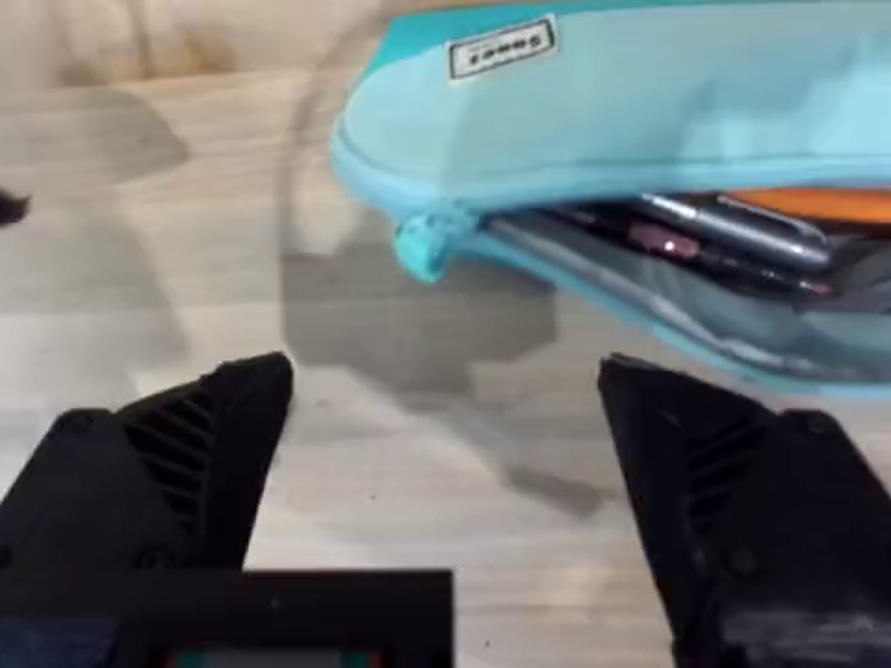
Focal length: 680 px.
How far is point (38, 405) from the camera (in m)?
0.315
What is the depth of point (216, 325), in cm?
29.3
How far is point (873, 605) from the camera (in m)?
0.101
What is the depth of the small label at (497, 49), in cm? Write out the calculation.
Real size: about 3.3 cm
Edge pixels: (450, 62), (556, 33)
Size in pixels = sqrt((556 - 450)^2 + (62 - 33)^2) = 110 px
Depth = focal length * real size / size in pixels = 680 * 3.3 / 110 = 20.4 cm
